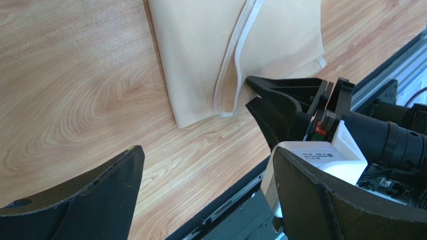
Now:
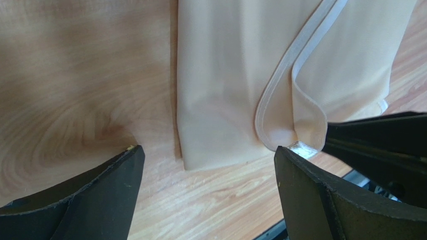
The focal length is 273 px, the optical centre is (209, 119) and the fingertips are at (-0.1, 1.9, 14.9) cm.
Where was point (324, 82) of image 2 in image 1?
[265, 51]
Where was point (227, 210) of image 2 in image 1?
[218, 148]
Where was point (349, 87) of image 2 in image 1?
[285, 52]
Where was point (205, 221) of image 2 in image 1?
[204, 157]
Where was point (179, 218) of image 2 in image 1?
[184, 153]
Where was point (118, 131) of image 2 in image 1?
[135, 91]
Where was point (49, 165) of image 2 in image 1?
[100, 115]
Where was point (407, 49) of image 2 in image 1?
[334, 16]
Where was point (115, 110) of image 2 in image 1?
[131, 78]
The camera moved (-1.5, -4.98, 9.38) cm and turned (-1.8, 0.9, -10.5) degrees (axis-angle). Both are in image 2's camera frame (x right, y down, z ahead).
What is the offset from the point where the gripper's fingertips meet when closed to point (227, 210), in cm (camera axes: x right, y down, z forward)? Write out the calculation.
In image 1: (218, 148)
Lens distortion: small
With the camera's turn undone = (218, 148) rotated by (1.8, -0.9, 10.5) degrees = (209, 140)
Disparity in y = 140 - 210 = -70 px
Pixels from centre = 140 - 119 = 21 px
Depth = (focal length * move down - pixels from centre * move ahead) / disparity = (273 * (-4.98) - 21 * 9.38) / (-70) = (-1359.54 - 196.98) / (-70) = -1556.52 / (-70) = 22.2 cm
Right of the camera = (x - centre x) * depth / focal length = (227 - 209) * 22.2 / 273 = 1.5 cm
Down from the camera = (y - centre y) * depth / focal length = (210 - 119) * 22.2 / 273 = 7.4 cm
From the fingertips = (right, down, depth) - fingertips = (1.5, 7.4, 22.2) - (-0.1, 1.9, 14.9) = (1.6, 5.5, 7.3) cm
Would the fingertips close on that exact spot? no
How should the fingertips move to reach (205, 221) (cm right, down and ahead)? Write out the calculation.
In image 1: (204, 157)
Lens distortion: small
With the camera's turn undone = (204, 157) rotated by (1.8, -0.9, 10.5) degrees = (194, 146)
Disparity in y = 146 - 221 = -75 px
Pixels from centre = 146 - 119 = 27 px
Depth = (focal length * move down - pixels from centre * move ahead) / disparity = (273 * (-4.98) - 27 * 9.38) / (-75) = (-1359.54 - 253.26) / (-75) = -1612.8 / (-75) = 21.5 cm
Right of the camera = (x - centre x) * depth / focal length = (205 - 209) * 21.5 / 273 = -0.3 cm
Down from the camera = (y - centre y) * depth / focal length = (221 - 119) * 21.5 / 273 = 8.0 cm
From the fingertips = (right, down, depth) - fingertips = (-0.3, 8.0, 21.5) - (-0.1, 1.9, 14.9) = (-0.2, 6.1, 6.6) cm
Would the fingertips close on that exact spot? no
